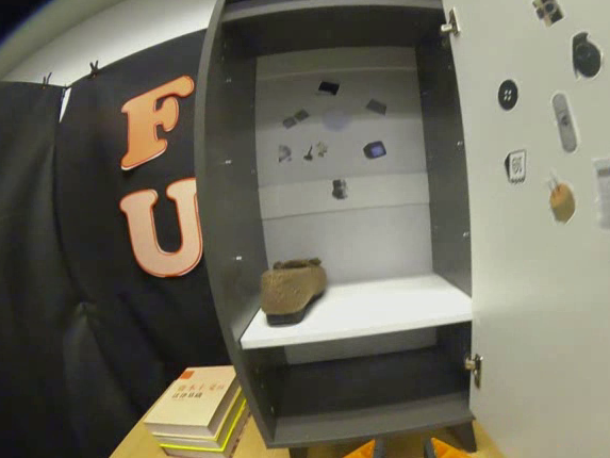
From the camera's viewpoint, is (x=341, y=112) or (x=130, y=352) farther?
(x=130, y=352)

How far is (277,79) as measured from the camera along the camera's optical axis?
16.83 inches

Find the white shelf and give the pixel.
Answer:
(375, 311)

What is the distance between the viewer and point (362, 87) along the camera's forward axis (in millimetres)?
422

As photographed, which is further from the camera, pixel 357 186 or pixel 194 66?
pixel 194 66

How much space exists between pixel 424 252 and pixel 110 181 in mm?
715

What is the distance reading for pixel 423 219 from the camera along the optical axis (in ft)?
1.395

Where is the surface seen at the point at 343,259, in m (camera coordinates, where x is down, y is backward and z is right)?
(0.043, -0.436, 0.048)

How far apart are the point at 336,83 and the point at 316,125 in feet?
0.235

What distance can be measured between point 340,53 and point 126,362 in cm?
91.1

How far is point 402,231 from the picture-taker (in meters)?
0.428

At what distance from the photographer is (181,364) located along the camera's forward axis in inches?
30.65

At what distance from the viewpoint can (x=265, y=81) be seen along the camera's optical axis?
0.428 meters

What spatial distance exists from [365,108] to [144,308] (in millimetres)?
697

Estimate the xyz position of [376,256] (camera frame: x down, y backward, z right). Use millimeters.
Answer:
(39, -433, 89)

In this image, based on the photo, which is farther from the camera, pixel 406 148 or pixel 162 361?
pixel 162 361

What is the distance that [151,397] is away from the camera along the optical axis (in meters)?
0.788

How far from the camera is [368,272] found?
43.4cm

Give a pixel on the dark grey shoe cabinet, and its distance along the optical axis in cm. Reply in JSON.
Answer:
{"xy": [345, 221], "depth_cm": 43.4}
